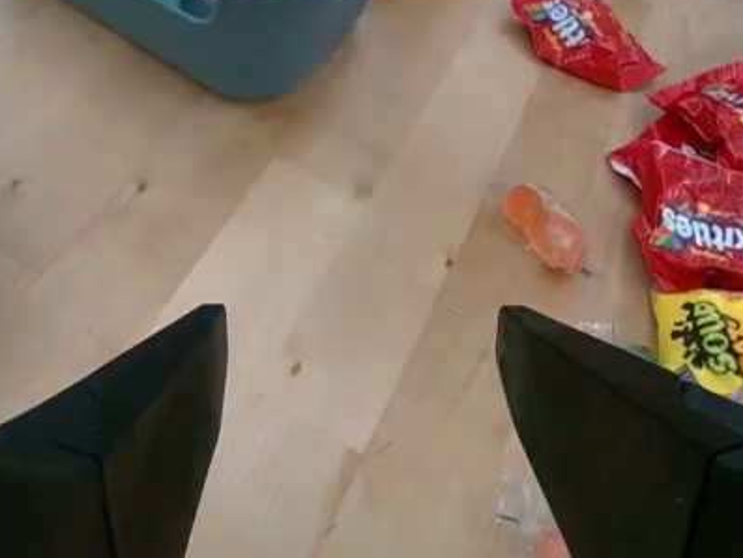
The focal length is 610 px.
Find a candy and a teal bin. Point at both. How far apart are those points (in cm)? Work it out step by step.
Candy: pixel (584, 44), depth ≈ 33.9 cm
Teal bin: pixel (251, 42), depth ≈ 24.6 cm
Difference across the image ≈ 17.9 cm
Depth difference = 33.9 - 24.6 = 9.3 cm
Distance = √(difference across the image² + depth difference²) = √(17.9² + 9.3²) = 20.2 cm
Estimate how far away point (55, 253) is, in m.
0.239
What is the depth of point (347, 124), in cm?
29.8
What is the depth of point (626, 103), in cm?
34.1
